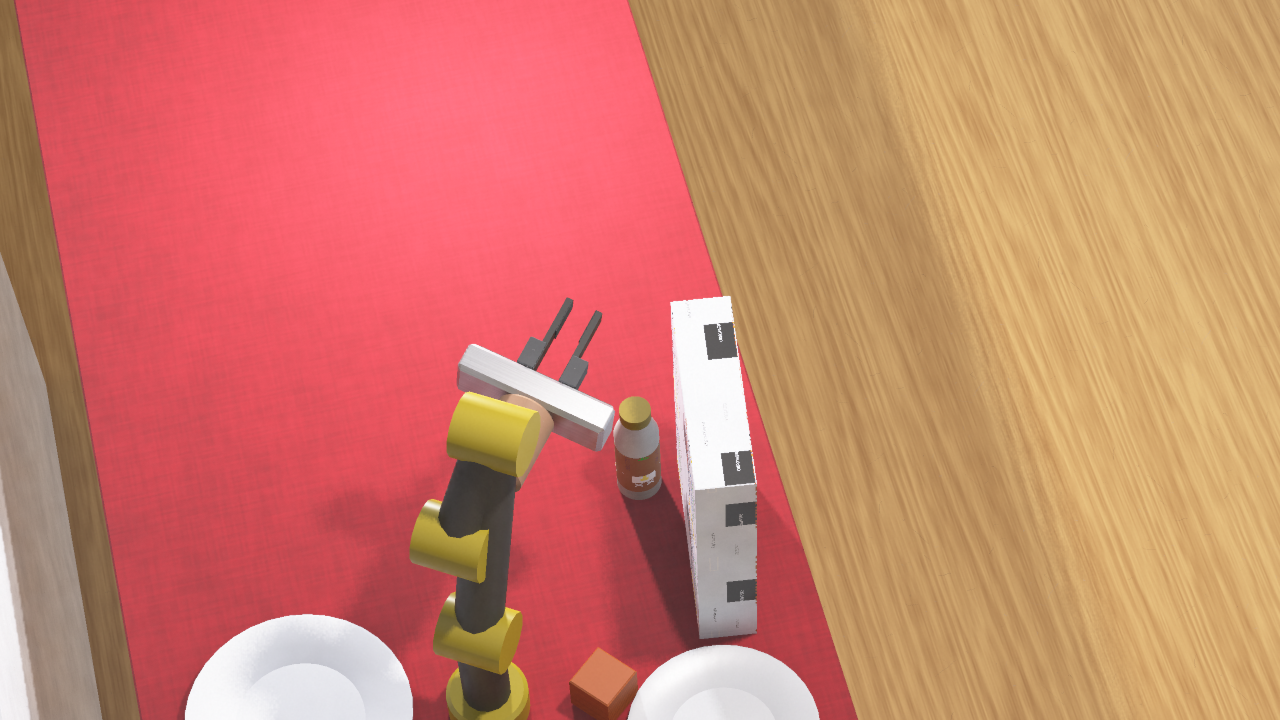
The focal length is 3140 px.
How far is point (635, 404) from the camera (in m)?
2.939
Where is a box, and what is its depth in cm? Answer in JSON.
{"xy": [715, 466], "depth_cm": 273.1}
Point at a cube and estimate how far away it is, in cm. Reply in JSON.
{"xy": [603, 686], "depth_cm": 286.9}
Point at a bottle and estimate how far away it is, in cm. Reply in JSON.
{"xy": [637, 450], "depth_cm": 295.6}
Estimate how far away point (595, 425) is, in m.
2.758
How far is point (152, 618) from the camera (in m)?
2.975
